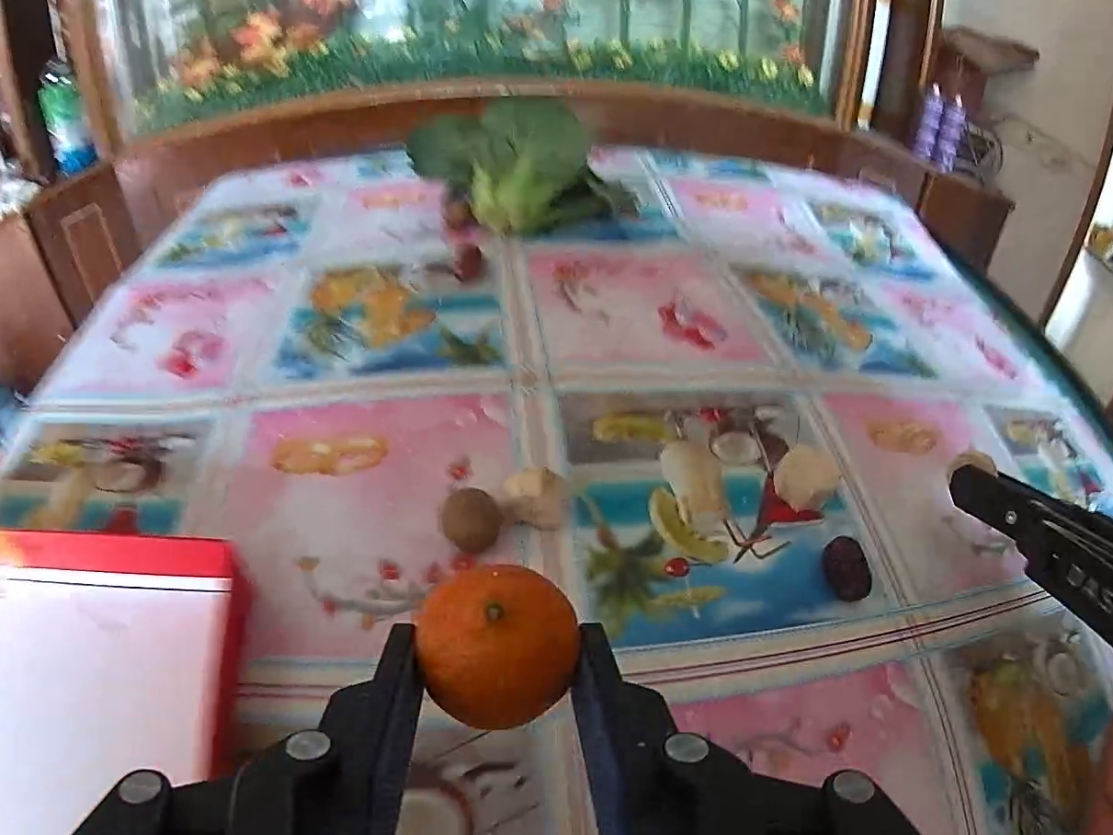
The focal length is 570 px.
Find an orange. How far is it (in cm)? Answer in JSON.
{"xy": [496, 630], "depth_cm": 9.9}
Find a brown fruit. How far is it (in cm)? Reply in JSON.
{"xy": [471, 518], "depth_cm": 19.6}
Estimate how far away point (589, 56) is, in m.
0.95
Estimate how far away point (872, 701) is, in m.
0.16
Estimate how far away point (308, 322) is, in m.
0.31
